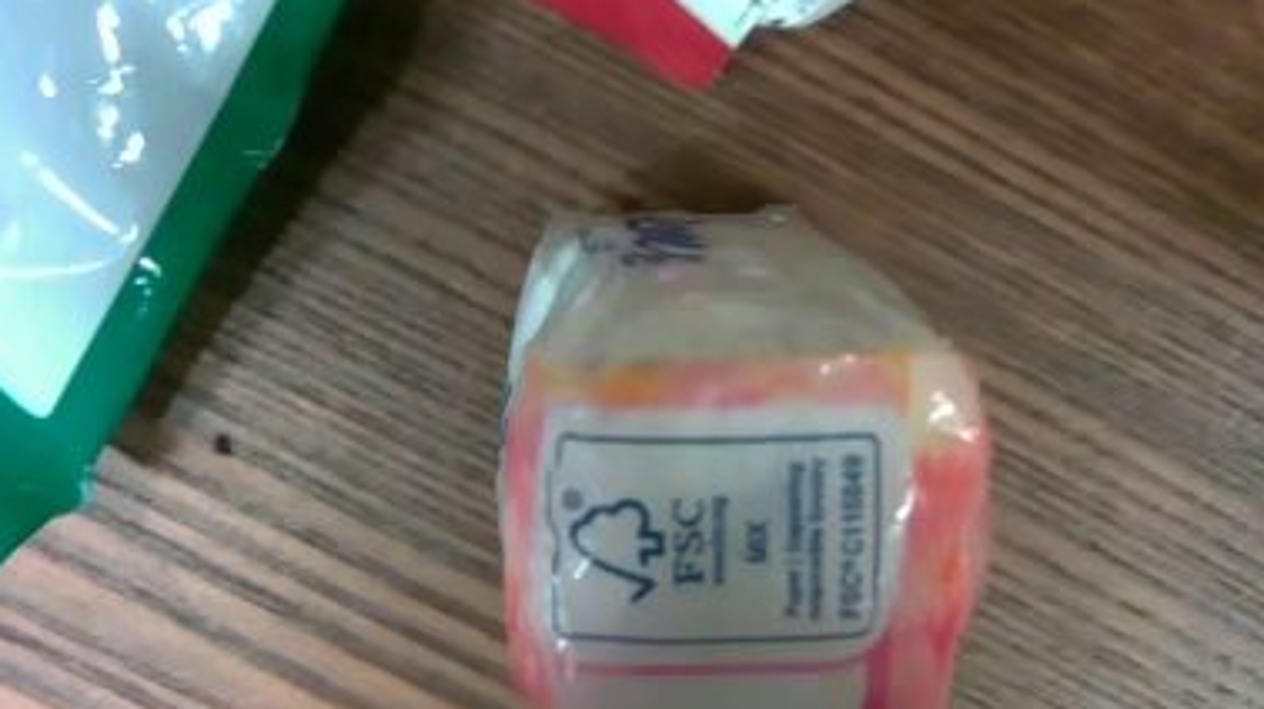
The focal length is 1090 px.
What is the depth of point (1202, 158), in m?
0.100
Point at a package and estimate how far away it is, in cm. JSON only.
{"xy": [747, 433], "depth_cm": 5.7}
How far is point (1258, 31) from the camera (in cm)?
9.7
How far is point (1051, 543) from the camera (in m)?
0.111
